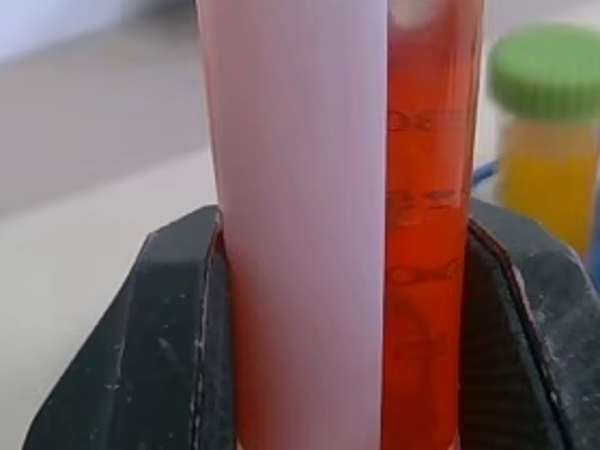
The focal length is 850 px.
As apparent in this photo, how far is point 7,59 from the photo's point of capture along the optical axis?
20.46 inches

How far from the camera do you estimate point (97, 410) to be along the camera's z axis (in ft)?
0.212

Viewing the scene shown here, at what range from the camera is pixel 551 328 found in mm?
71

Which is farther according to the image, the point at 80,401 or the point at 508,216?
the point at 508,216

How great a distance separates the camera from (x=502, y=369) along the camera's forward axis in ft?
0.245

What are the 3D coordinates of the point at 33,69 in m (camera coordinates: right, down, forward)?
(-0.164, -0.095, 0.512)

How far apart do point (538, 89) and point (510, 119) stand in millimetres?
15

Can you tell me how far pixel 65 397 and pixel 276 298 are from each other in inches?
0.84

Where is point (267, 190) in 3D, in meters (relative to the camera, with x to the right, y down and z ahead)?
(-0.003, -0.003, 0.074)

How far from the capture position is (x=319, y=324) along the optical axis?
7.9 cm

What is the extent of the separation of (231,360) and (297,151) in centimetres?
2.4

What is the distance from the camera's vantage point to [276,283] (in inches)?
3.08

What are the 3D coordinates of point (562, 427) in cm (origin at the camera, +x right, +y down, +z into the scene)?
(1.9, 1.4, 6.3)

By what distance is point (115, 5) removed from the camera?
533 millimetres

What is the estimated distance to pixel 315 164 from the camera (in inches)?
2.81

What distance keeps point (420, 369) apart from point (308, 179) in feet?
0.077

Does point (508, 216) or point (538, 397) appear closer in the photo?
point (538, 397)

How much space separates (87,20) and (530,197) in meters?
0.371

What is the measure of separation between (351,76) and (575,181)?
0.182 meters

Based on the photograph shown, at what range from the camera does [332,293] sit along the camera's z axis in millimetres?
77
